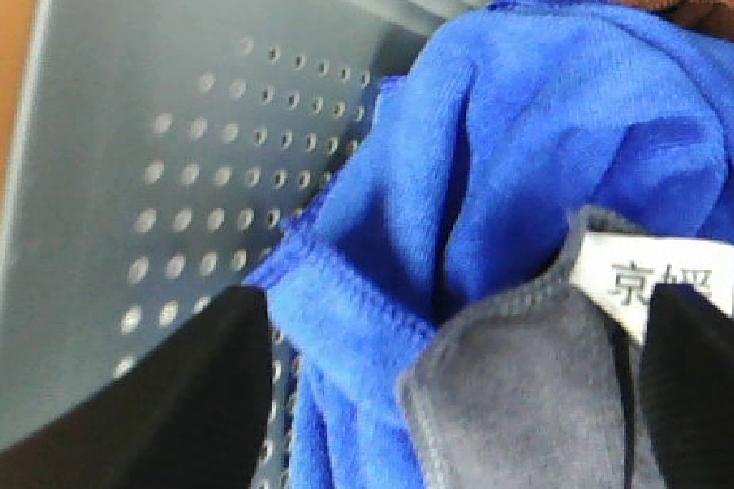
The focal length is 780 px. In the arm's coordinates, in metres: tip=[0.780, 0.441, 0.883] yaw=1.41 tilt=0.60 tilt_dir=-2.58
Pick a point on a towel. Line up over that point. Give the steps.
Towel: pixel (521, 424)
Going straight down, the gripper lands at: (529, 309)
Gap right in the picture ≈ -0.006 m
Gap up in the picture ≈ -0.025 m
Picture right, in the arm's axes = (cos(yaw), sin(yaw)) = (cos(1.41), sin(1.41)) = (0.160, 0.987)
Picture up, in the arm's axes = (-sin(yaw), cos(yaw)) = (-0.987, 0.160)
Move = gap right · picture right + gap up · picture up = -0.006 · (0.160, 0.987) + (-0.025) · (-0.987, 0.160) = (0.024, -0.010) m
New position = tip + move = (0.780, 0.441) + (0.024, -0.010) = (0.804, 0.431) m
Length of the move = √(0.024² + (-0.010)²) = 0.026 m
Lined up before moving (within 0.02 m)? 0.026 ≥ 0.02, so no
